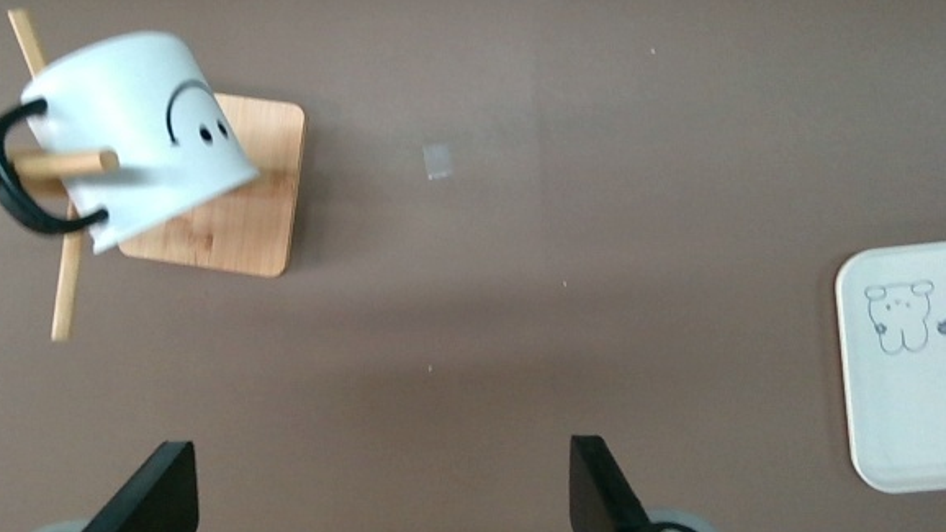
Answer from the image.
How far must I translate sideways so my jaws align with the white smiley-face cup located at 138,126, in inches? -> 5.1 in left.
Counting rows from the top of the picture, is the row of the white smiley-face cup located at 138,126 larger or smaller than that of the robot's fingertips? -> The row number is smaller for the white smiley-face cup located at 138,126.
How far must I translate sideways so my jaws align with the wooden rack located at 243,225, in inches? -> 6.2 in left.
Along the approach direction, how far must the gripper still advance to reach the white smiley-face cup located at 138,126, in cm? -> Approx. 14.9 cm.
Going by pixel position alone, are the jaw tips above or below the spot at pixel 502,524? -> The jaw tips appear above the spot at pixel 502,524 in the photo.
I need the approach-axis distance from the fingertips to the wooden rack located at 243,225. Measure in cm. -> 41.4 cm in the pointing direction.
